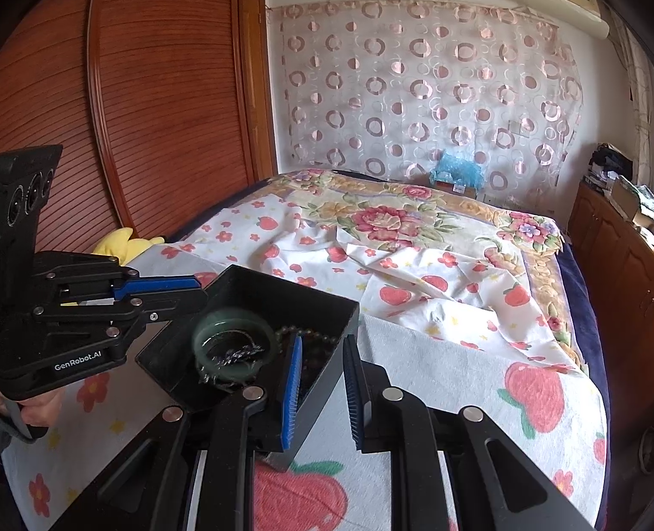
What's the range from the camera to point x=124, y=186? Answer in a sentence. The photo places point x=124, y=186 at a depth of 67.2 centimeters.
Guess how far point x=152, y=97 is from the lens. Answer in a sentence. Measured from the camera, point x=152, y=97 is 63.9 centimeters away.
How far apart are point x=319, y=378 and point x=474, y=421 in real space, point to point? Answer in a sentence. The distance separating point x=319, y=378 and point x=474, y=421 is roughly 9.8 centimeters.
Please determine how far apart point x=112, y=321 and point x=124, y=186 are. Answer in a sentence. Between point x=112, y=321 and point x=124, y=186, the distance is 86.7 centimeters.
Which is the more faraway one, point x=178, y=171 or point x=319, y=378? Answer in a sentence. Given point x=178, y=171 and point x=319, y=378, the farther one from the lens is point x=178, y=171.
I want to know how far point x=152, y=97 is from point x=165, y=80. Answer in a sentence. Taking depth into account, point x=152, y=97 and point x=165, y=80 are 9.1 centimeters apart.
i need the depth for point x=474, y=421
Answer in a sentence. The camera is separated from point x=474, y=421 by 6.0 centimeters.
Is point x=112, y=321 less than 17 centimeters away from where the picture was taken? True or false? true
